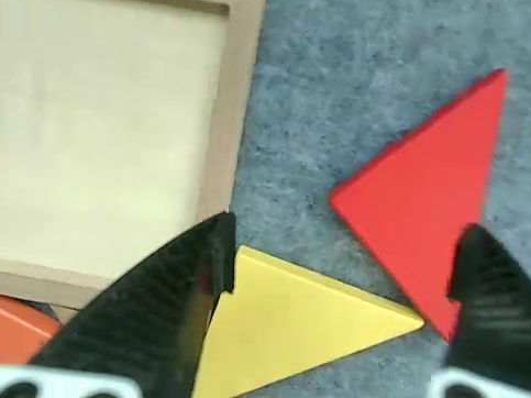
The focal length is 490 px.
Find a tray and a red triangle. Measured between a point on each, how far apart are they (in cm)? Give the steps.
Tray: pixel (239, 90), depth ≈ 15.7 cm
Red triangle: pixel (431, 189), depth ≈ 16.1 cm
Gap across the image ≈ 7.0 cm
Depth gap = 16.1 - 15.7 = 0.4 cm
Distance = √(gap across the image² + depth gap²) = √(7.0² + 0.4²) = 7.0 cm
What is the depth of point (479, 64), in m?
0.160
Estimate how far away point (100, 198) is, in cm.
17.5
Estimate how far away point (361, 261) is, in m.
0.175
